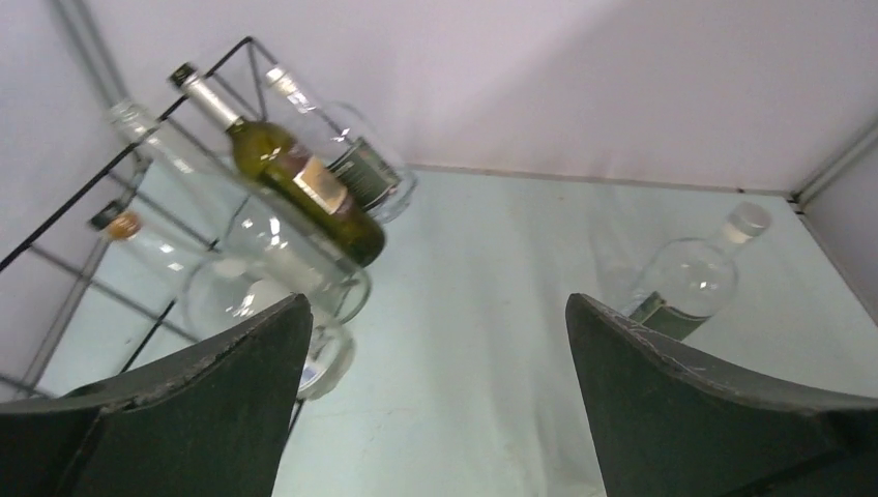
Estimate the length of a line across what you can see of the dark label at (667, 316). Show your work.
Physical span ~ 6.5 cm
Endpoints: (641, 304), (694, 329)
Apparent span = sqrt((694 - 641)**2 + (329 - 304)**2) = 59 px
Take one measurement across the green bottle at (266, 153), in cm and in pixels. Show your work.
Physical span ~ 28.5 cm
Endpoints: (170, 80), (383, 244)
Apparent span = sqrt((383 - 170)**2 + (244 - 80)**2) = 269 px
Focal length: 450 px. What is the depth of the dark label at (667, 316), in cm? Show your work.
Depth = focal length * physical span / apparent span = 450 * 6.5 / 59 = 49.6 cm
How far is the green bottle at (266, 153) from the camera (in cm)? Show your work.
Depth = focal length * physical span / apparent span = 450 * 28.5 / 269 = 47.7 cm
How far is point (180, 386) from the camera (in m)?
0.076
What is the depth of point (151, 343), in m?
0.500
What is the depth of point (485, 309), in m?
0.592
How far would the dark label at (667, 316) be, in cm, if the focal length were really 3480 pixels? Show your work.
Depth = focal length * physical span / apparent span = 3480 * 6.5 / 59 = 383.4 cm
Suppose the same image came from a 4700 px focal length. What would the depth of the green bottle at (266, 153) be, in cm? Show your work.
Depth = focal length * physical span / apparent span = 4700 * 28.5 / 269 = 498.0 cm
